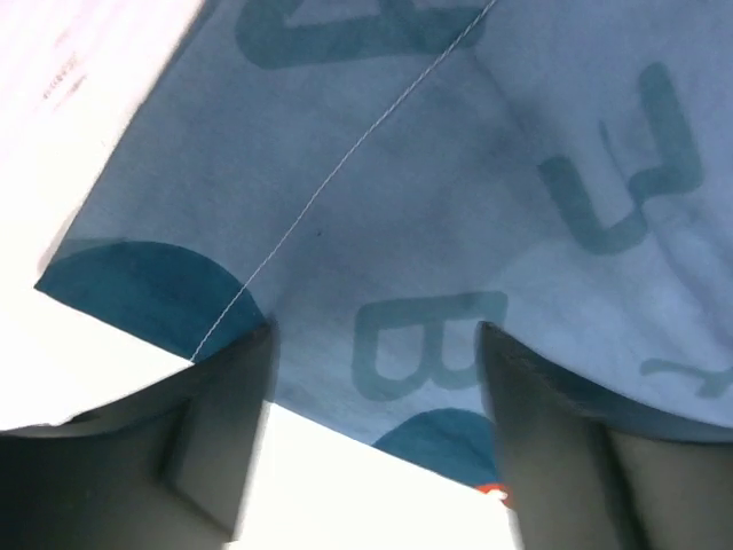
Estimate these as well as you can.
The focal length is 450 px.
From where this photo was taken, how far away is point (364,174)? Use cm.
About 13.1 cm.
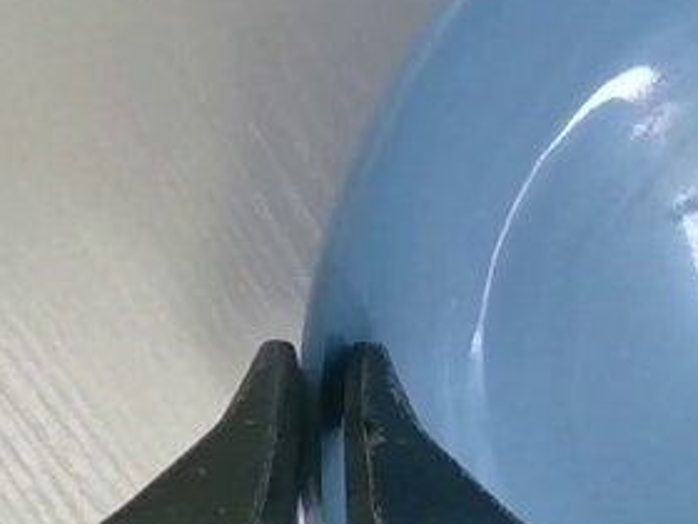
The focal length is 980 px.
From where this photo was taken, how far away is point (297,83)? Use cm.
About 15.0 cm.
